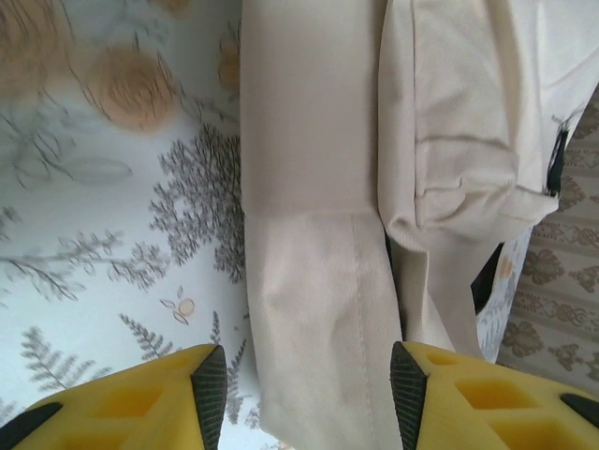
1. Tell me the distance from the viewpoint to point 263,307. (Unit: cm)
About 13.2 cm
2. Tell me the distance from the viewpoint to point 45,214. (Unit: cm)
About 11.5 cm
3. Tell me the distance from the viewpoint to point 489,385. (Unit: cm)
About 7.0 cm
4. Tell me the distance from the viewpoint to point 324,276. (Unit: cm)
About 13.9 cm
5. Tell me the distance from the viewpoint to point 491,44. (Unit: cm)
About 17.3 cm
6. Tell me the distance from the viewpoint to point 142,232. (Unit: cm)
About 13.9 cm
